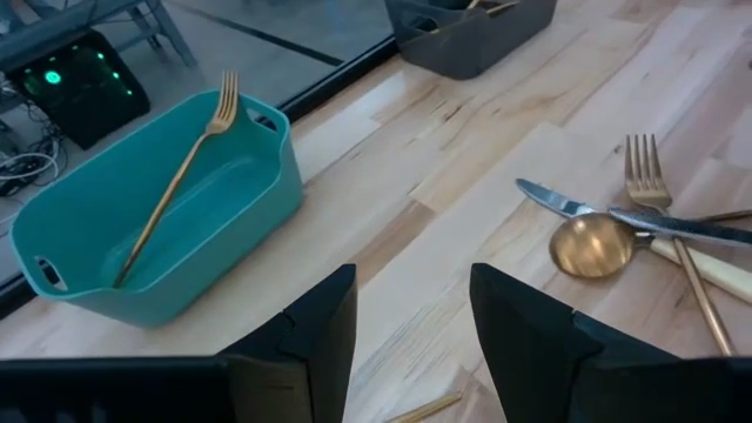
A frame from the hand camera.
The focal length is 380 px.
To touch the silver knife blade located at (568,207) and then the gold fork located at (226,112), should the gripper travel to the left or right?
left
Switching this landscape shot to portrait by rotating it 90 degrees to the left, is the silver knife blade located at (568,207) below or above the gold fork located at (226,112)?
above
